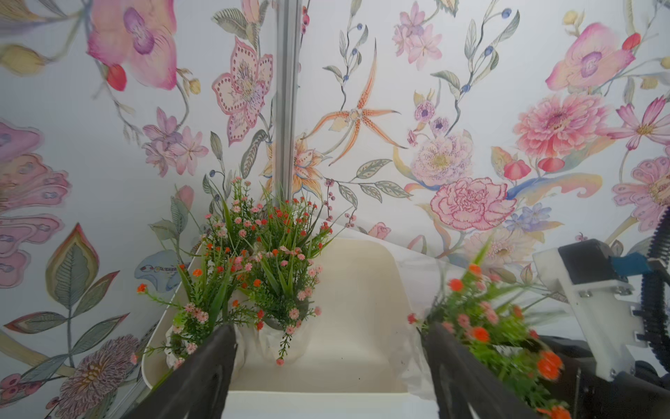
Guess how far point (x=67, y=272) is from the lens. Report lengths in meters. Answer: ~0.237 m.
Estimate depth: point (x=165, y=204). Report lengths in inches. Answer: ~12.7 in.
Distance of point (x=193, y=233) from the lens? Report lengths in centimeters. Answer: ~39.2 cm.
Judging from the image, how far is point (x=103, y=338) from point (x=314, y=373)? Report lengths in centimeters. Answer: ~27.8 cm.
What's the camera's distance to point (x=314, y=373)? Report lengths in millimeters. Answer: ~354 mm.
